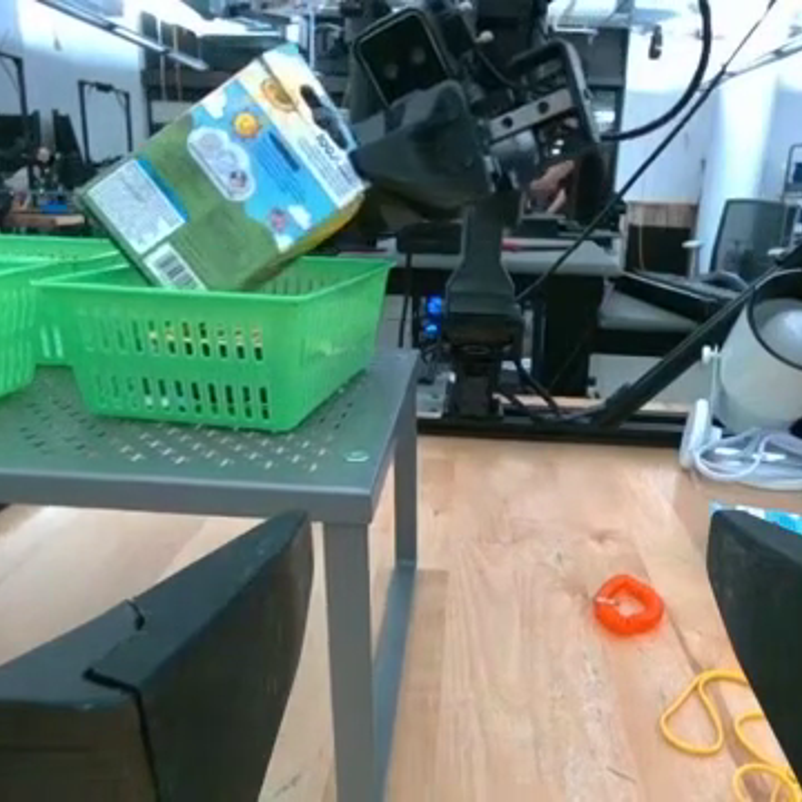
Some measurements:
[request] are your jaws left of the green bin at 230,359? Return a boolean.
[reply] false
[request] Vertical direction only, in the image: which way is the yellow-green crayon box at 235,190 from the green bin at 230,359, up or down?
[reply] up
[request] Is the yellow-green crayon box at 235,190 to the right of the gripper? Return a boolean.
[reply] false
